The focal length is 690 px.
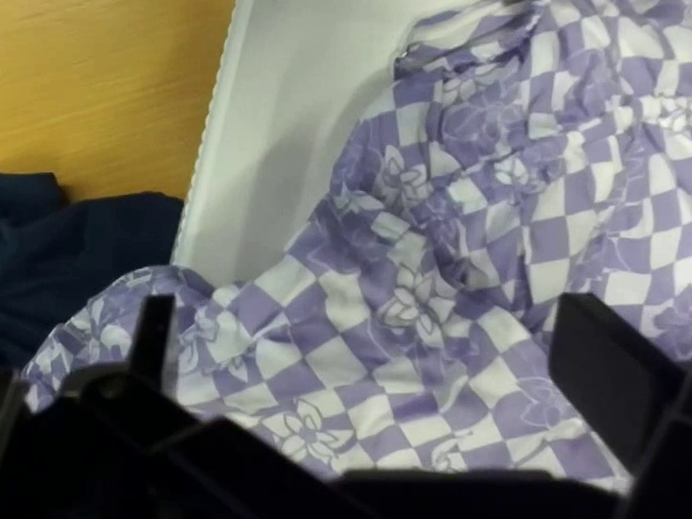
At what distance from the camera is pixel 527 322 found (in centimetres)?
25.1

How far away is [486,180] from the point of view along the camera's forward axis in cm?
24.8

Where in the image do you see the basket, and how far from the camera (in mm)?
[293, 132], 268 mm

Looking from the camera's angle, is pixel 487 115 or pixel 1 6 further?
pixel 1 6

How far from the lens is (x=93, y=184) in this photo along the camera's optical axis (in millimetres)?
415

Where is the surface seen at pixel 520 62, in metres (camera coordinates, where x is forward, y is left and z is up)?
(0.251, -0.060, 0.068)

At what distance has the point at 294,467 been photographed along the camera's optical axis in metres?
0.091

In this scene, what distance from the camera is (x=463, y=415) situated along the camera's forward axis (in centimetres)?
23.8

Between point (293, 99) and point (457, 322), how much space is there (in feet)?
0.340

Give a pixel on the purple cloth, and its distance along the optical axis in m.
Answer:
(661, 191), 0.272 m

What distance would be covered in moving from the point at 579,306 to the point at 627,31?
13.4 centimetres

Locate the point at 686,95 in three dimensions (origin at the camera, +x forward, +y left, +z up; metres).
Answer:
(0.266, -0.119, 0.059)

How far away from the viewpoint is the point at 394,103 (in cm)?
25.3

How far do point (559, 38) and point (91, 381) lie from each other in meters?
0.202

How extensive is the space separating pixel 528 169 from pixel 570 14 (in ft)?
0.179

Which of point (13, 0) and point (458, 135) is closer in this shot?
point (458, 135)

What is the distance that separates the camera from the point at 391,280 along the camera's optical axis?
0.772 ft

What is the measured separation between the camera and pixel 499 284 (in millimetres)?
249

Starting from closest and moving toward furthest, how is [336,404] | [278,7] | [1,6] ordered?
[336,404]
[278,7]
[1,6]
